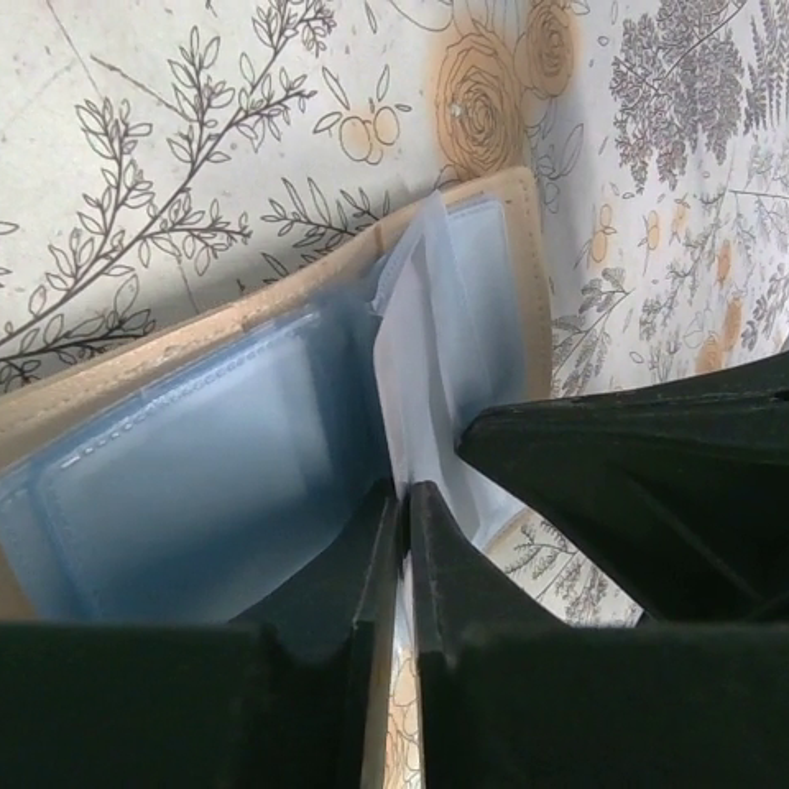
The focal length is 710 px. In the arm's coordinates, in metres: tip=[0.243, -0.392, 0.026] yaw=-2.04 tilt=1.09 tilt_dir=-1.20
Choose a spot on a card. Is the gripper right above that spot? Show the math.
Card: pixel (413, 370)
Where the gripper would land: (343, 476)
Gap right in the image: about 0.004 m
Gap up in the image: about 0.025 m
Image right, in the arm's axes = (cos(yaw), sin(yaw)) = (cos(-2.04), sin(-2.04)) = (-0.452, -0.892)
Image up, in the arm's axes = (-sin(yaw), cos(yaw)) = (0.892, -0.452)
Move = gap right * image right + gap up * image up = 0.004 * (-0.452, -0.892) + 0.025 * (0.892, -0.452) = (0.020, -0.015) m
New position = tip + move = (0.243, -0.392) + (0.020, -0.015) = (0.263, -0.407) m
Length of the move = sqrt(0.020^2 + (-0.015)^2) = 0.025 m
Lined up (within 0.02 m)? 0.025 >= 0.02, so no
